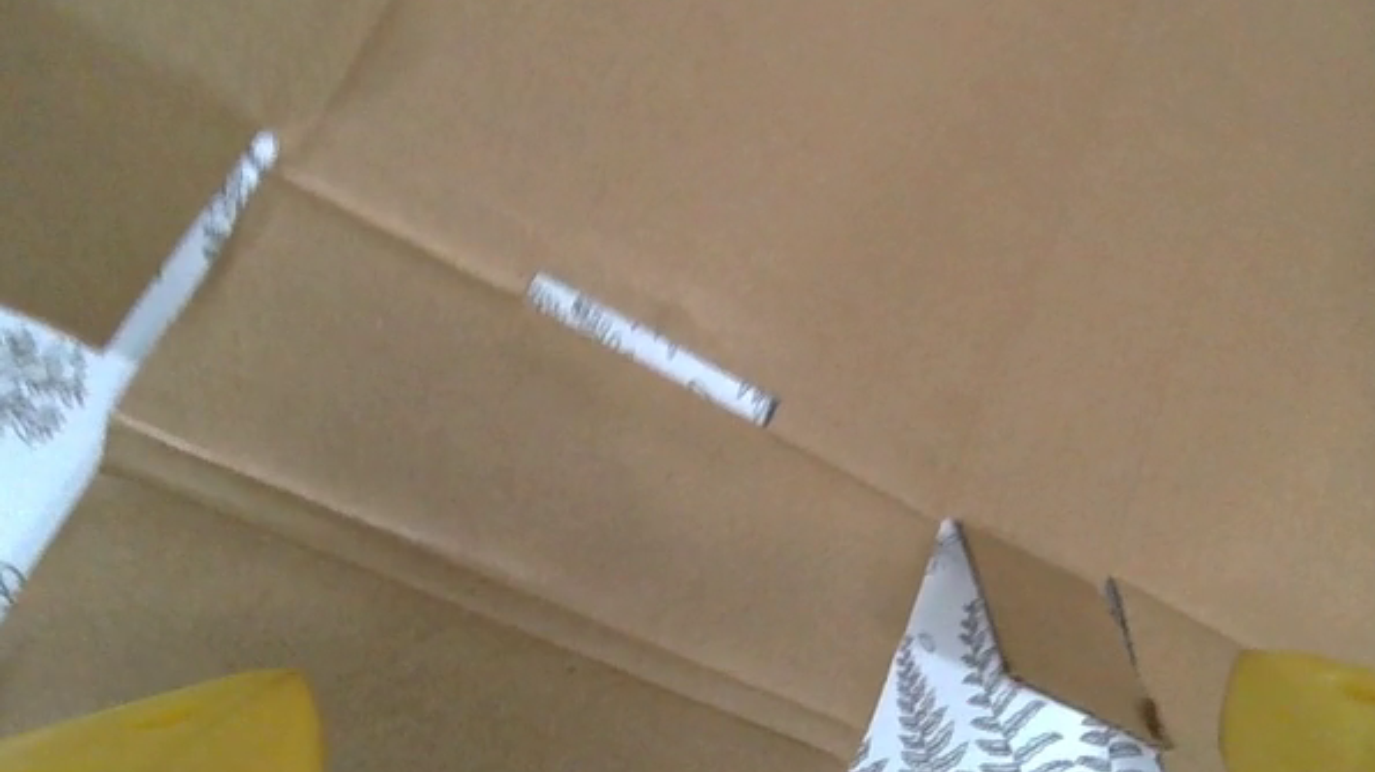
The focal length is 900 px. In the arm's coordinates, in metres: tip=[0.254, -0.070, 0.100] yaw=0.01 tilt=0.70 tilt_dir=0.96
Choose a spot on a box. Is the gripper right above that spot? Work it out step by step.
Box: at (1045, 151)
Spot straight below the gripper: (560, 595)
Error right in the picture ≈ 0.125 m
Error up in the picture ≈ 0.104 m
Picture right, in the arm's axes = (cos(yaw), sin(yaw)) = (cos(0.01), sin(0.01)) = (1.000, 0.010)
Picture up, in the arm's axes = (-sin(yaw), cos(yaw)) = (-0.010, 1.000)
Move = error right · picture right + error up · picture up = 0.125 · (1.000, 0.010) + 0.104 · (-0.010, 1.000) = (0.124, 0.105) m
Target = tip + move = (0.254, -0.070) + (0.124, 0.105) = (0.378, 0.035) m
Length of the move = √(0.124² + 0.105²) = 0.162 m
Lined up (within 0.02 m)? 0.162 ≥ 0.02, so no
